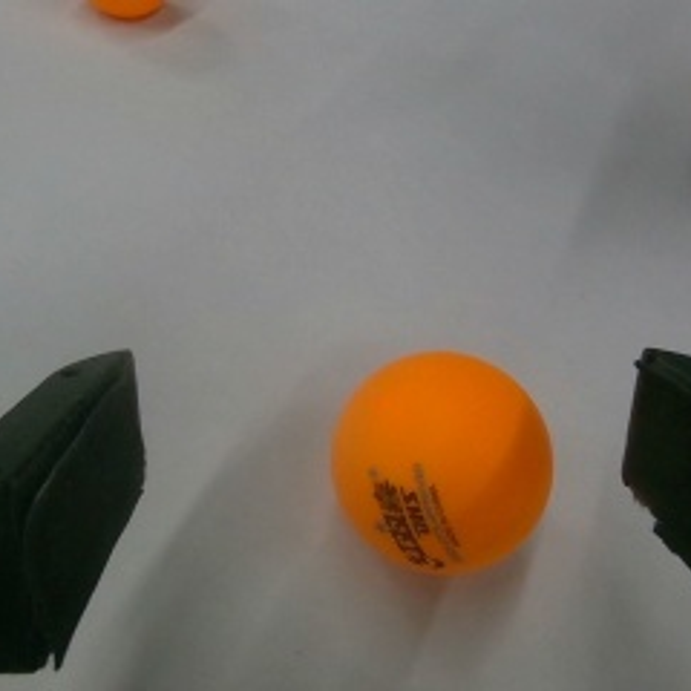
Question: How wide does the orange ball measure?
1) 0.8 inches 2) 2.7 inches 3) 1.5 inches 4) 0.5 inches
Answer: 3

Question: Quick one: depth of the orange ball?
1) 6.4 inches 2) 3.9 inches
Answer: 2

